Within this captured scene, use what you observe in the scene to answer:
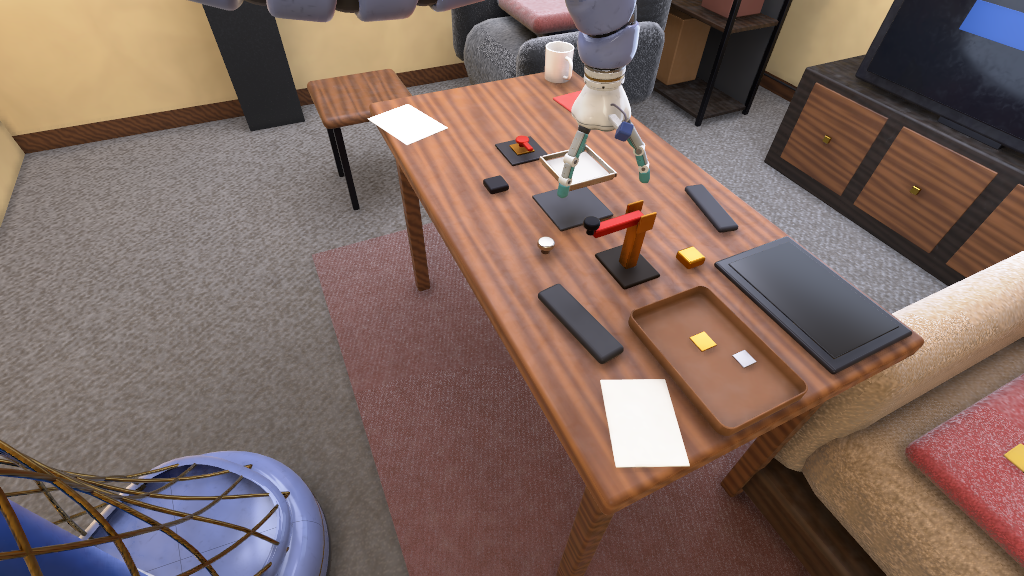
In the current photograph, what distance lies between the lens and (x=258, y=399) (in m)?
1.637

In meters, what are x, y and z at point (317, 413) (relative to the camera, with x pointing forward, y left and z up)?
(1.608, 0.630, -0.406)

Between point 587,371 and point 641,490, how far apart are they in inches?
8.09

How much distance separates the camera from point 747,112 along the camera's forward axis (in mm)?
3104

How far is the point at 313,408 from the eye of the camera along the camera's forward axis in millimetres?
1620

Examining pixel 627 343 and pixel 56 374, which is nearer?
pixel 627 343

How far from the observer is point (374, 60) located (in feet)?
10.014

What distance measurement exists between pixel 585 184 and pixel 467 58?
2.105 m

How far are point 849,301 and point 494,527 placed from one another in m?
1.033

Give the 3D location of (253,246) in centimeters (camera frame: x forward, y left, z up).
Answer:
(215.0, 111.9, 18.0)

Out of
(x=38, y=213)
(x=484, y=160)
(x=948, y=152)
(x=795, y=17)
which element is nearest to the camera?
(x=484, y=160)

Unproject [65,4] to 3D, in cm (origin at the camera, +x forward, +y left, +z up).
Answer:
(229.0, 205.8, 130.7)

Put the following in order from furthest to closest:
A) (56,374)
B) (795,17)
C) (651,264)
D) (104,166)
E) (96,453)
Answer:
(795,17) → (104,166) → (56,374) → (96,453) → (651,264)

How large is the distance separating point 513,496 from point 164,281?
1.631 m

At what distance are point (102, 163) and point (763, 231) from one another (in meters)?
3.074

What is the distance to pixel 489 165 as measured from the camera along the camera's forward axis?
1266 mm

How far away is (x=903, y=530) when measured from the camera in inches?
40.48

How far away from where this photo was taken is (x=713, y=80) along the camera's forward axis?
2789 mm

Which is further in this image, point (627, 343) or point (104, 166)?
point (104, 166)

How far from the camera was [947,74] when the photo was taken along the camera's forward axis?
191.4 cm

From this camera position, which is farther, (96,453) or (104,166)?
(104,166)

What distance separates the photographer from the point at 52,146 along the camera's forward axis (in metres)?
2.622

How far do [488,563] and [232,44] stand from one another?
2.650m
